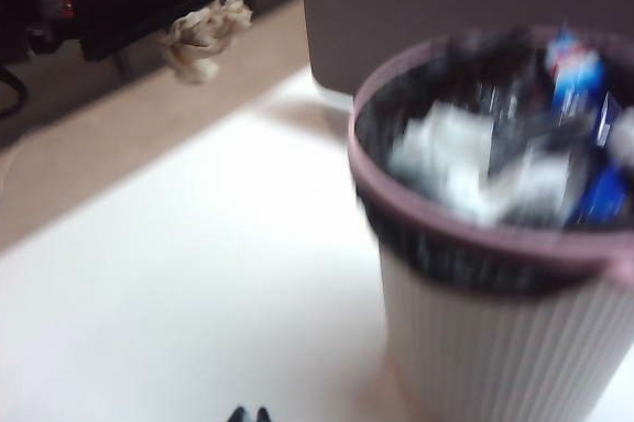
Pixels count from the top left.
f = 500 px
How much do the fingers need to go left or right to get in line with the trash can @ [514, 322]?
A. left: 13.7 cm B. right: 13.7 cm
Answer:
B
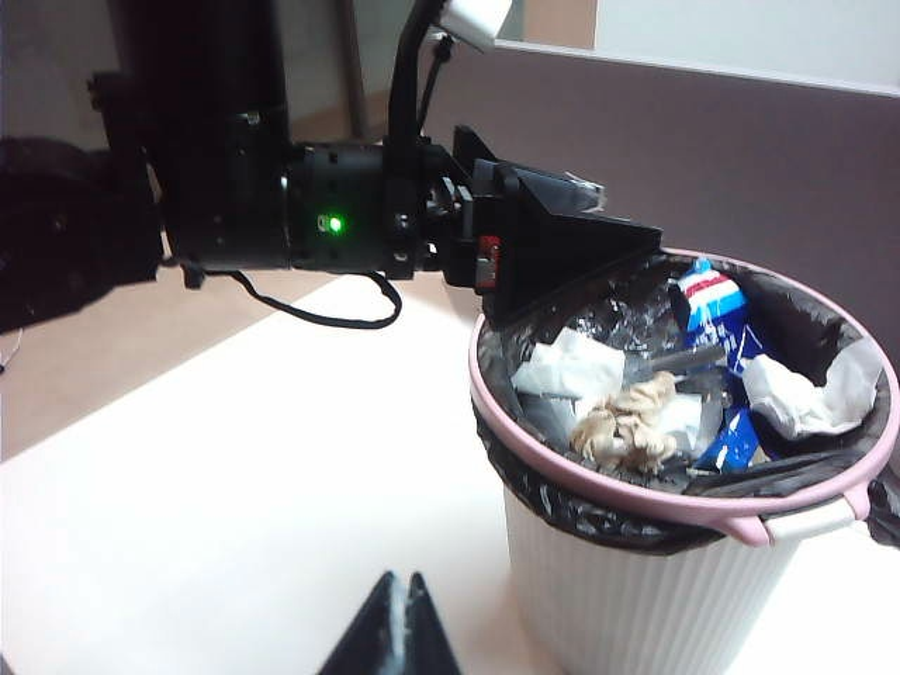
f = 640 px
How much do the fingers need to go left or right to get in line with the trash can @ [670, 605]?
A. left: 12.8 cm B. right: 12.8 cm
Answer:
B
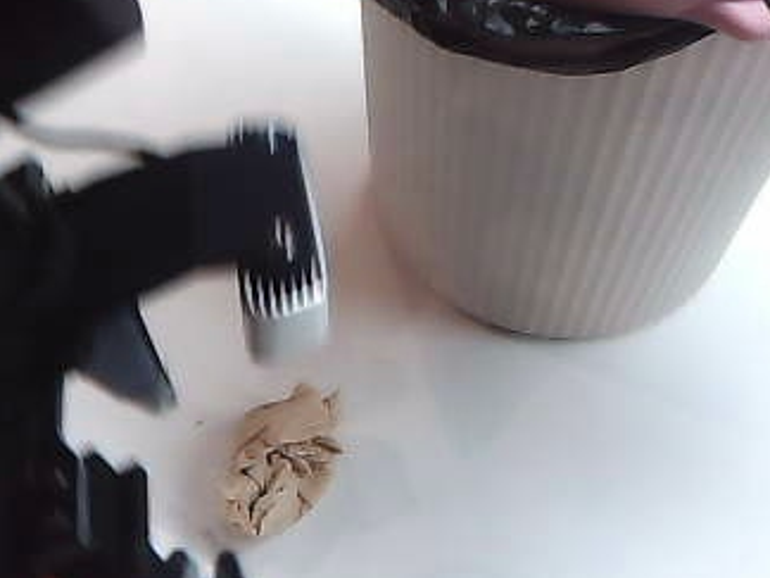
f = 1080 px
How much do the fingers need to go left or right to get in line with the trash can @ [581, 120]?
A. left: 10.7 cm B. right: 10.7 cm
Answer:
B
